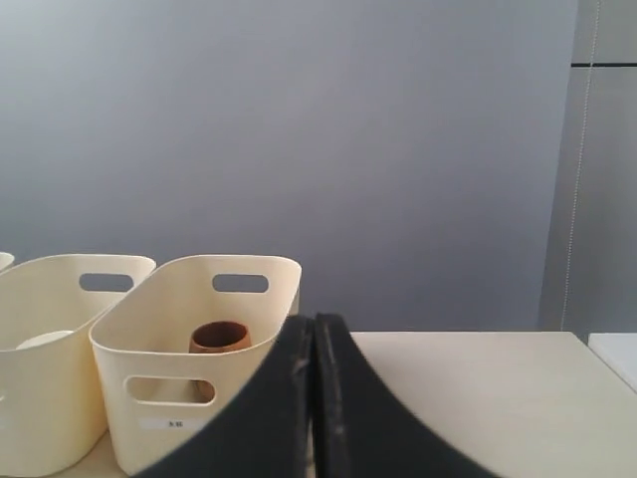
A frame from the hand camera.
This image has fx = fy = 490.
Depth estimate for the spot at (507, 359), please. Measure in inches.
26
Looking at this photo, what's the depth of the spot at (208, 224) in inches?
40
Estimate how far from the lens the spot at (319, 286) is. Measure in inches.
41
the spot at (536, 448) vs the spot at (407, 59), which is further away
spot at (407, 59)
